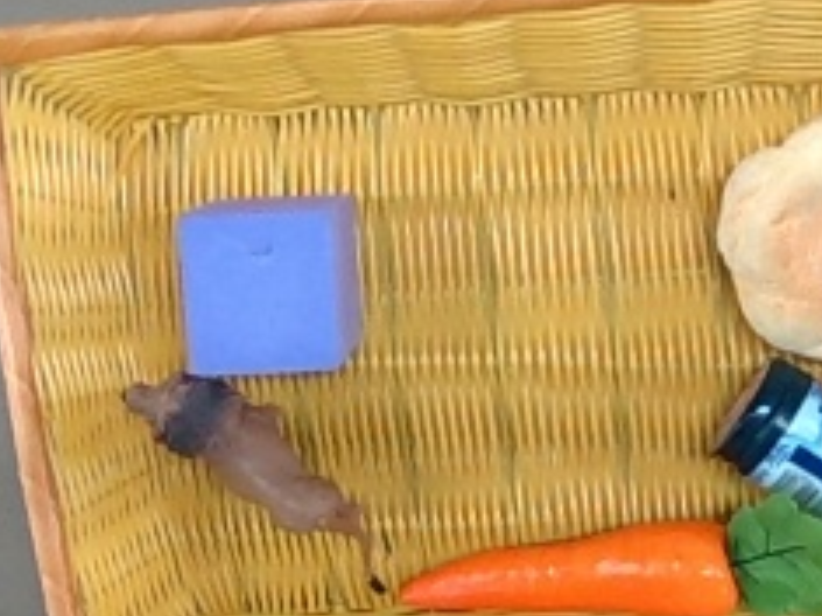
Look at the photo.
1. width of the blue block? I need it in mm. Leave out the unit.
67
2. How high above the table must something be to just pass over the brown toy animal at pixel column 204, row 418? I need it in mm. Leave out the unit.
73
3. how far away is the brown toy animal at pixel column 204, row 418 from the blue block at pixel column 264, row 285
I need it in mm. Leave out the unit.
56
